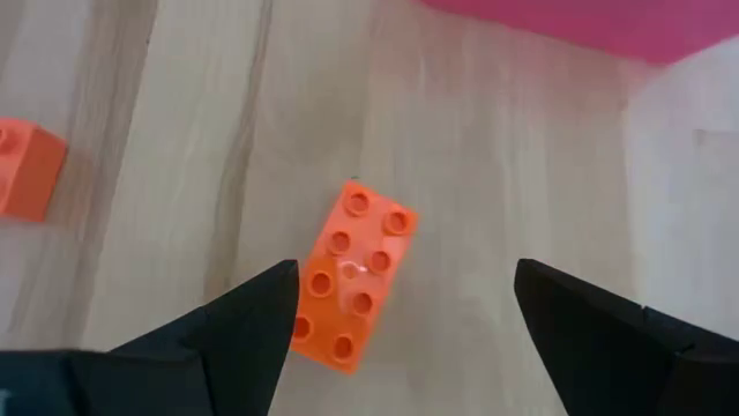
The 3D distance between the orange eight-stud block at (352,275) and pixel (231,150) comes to 73mm.
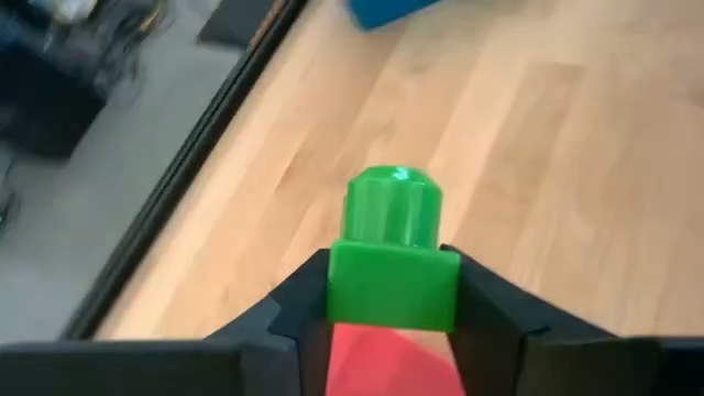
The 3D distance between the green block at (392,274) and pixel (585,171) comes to 272mm.
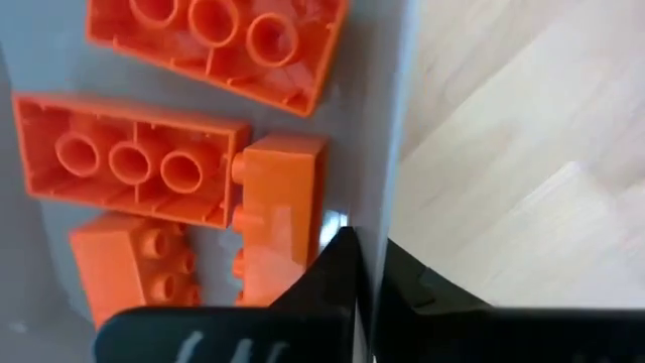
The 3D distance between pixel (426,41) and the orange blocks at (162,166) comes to 98mm.
